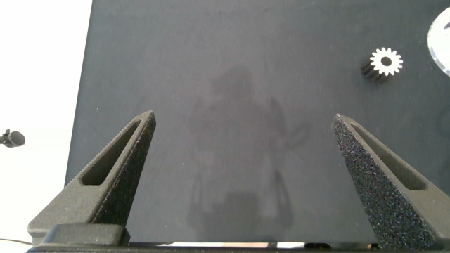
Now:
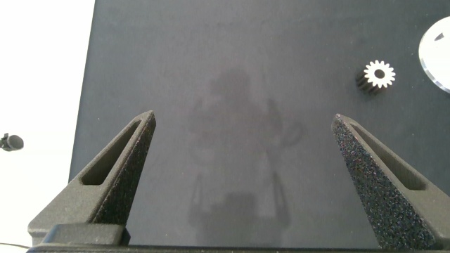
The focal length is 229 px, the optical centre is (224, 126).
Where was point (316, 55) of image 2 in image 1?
[320, 43]
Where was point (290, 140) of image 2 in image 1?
[293, 130]
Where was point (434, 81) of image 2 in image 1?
[444, 70]
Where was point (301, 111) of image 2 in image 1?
[305, 100]
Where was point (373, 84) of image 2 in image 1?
[380, 72]
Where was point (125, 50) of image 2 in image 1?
[124, 39]
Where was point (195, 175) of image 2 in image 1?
[195, 166]
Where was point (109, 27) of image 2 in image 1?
[108, 16]
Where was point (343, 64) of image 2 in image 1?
[348, 52]
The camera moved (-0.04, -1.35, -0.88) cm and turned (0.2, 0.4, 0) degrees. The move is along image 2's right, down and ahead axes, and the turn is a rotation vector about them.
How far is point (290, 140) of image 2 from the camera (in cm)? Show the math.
In image 1: (293, 130)
Lens distortion: small
Corrected for the turn = (293, 130) rotated by (-0.2, -0.4, 0) degrees = (291, 131)
Shift in y = 131 - 140 = -9 px, too small to triangulate
Estimated depth ~ 33.0 cm
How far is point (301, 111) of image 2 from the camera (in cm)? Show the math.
In image 1: (305, 100)
Lens distortion: small
Corrected for the turn = (305, 100) rotated by (-0.2, -0.4, 0) degrees = (303, 101)
Shift in y = 101 - 111 = -10 px
Pixels from centre = 101 - 126 = -25 px
Depth = (focal length * move down - pixels from centre * move ahead) / shift = (229 * (-1.35) - (-25) * (-0.88)) / (-10) = (-309.15 - 22) / (-10) = -331.15 / (-10) = 33.1 cm
